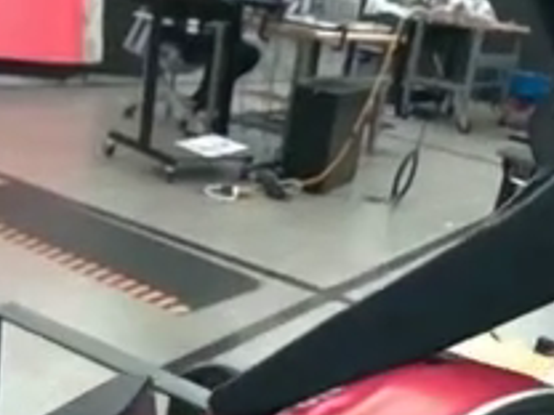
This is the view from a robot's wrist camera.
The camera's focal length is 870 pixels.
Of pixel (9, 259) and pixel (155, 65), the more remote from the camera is pixel (155, 65).
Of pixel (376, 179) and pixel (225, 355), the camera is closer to pixel (225, 355).
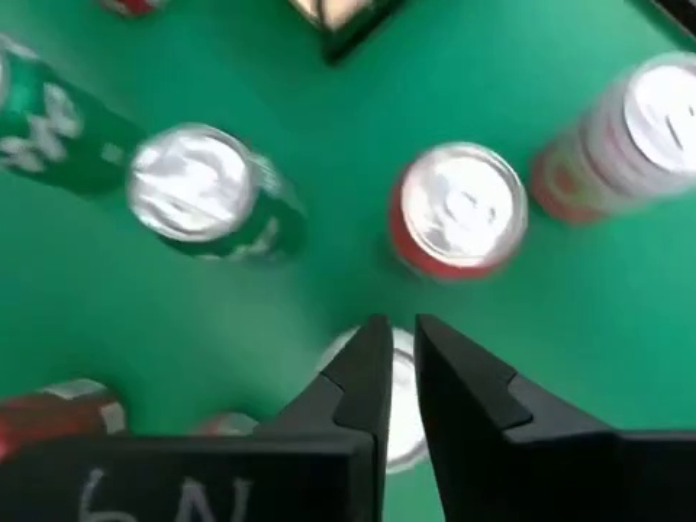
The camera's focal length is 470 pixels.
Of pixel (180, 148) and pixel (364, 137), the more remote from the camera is pixel (364, 137).
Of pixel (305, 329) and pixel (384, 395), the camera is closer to pixel (384, 395).
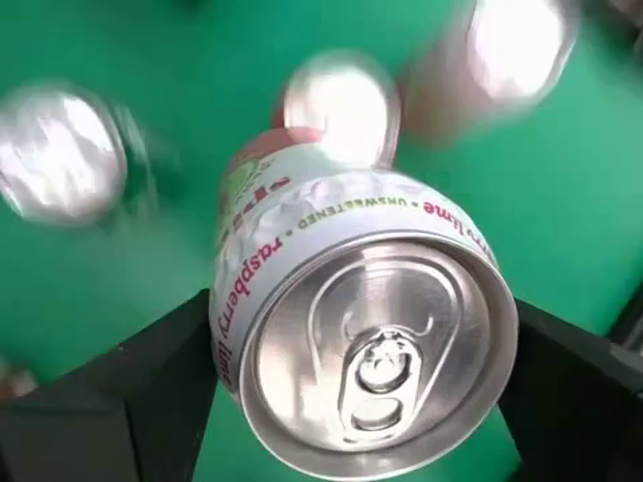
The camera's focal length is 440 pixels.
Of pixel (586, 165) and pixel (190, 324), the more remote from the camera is pixel (586, 165).
